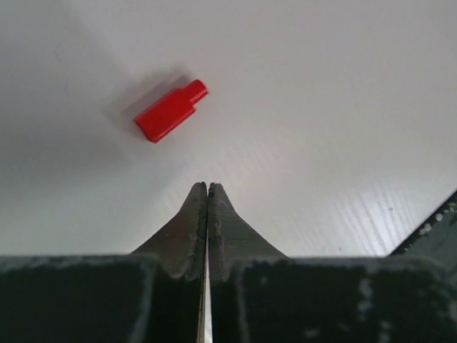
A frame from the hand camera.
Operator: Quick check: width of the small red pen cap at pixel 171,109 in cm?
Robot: 1.4 cm
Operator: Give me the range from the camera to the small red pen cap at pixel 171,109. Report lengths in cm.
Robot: 15.7 cm
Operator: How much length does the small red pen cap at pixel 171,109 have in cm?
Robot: 3.5 cm
